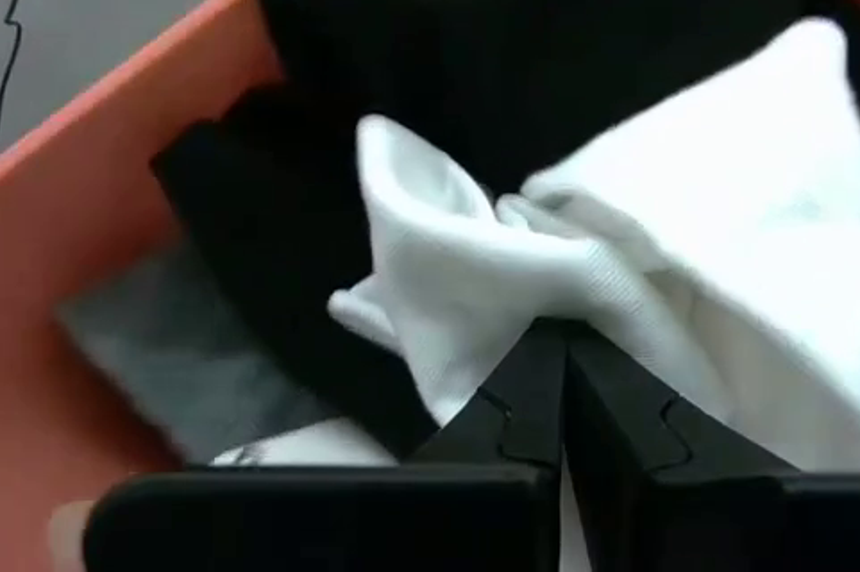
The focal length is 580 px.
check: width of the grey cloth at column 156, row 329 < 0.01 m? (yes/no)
No.
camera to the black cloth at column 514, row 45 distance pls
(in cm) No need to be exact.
10 cm.
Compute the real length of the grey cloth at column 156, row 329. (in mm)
38 mm.
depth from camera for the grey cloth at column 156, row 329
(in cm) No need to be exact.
10 cm.
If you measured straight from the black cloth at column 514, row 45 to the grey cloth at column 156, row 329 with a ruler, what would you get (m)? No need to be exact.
0.08 m.
